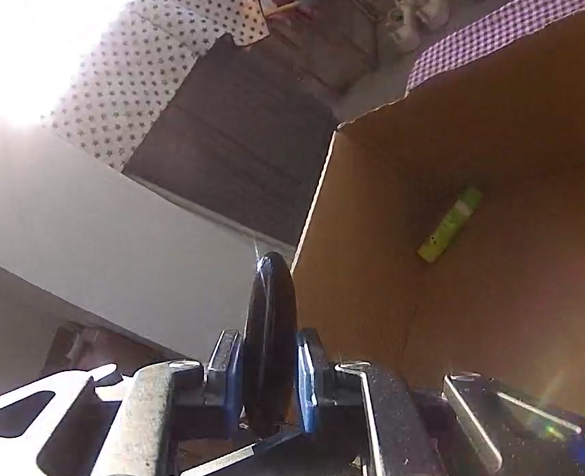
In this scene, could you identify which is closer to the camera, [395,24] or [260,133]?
[260,133]

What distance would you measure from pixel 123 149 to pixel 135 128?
0.182 ft

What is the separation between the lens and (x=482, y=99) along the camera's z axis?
0.273 m

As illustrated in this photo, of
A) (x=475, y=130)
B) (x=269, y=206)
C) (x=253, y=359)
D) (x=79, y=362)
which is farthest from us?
(x=269, y=206)

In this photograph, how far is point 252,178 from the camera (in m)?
1.207

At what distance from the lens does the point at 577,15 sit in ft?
0.655

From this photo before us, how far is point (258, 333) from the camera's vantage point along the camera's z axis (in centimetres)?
12.7

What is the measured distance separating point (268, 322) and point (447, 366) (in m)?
0.216

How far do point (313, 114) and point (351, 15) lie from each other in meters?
0.578

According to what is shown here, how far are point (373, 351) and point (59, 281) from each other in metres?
0.698

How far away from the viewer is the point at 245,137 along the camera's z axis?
3.948ft

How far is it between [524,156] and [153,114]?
0.896m

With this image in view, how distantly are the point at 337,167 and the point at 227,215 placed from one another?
85.5 cm

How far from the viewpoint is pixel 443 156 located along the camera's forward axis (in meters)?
0.327

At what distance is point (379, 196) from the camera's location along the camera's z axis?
13.57 inches

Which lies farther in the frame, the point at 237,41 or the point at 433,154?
the point at 237,41

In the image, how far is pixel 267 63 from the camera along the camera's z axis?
1.263 meters

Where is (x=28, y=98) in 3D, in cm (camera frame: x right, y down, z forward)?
(-57.0, -30.0, 96.8)

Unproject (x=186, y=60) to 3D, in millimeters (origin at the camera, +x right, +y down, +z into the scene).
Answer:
(-236, -400, 1081)

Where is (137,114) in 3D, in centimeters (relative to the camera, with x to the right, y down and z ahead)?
(-33.0, -26.2, 102.7)

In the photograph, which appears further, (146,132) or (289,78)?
(289,78)

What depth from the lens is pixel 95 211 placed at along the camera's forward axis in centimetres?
90.4

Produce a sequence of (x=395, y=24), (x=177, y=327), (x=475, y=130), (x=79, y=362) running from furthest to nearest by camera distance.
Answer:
(x=395, y=24) → (x=79, y=362) → (x=177, y=327) → (x=475, y=130)
